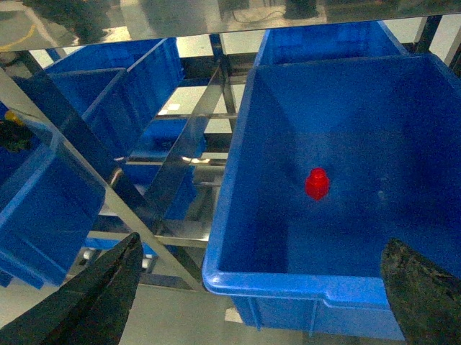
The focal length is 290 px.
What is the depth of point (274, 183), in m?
0.586
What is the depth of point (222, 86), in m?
1.024
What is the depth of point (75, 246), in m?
0.519
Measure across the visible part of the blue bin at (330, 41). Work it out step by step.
Physical size ≈ 31.8 cm
Edges: (260, 47), (394, 37)
Size in the image = √((394 − 260)² + (47 − 37)²) = 134 px
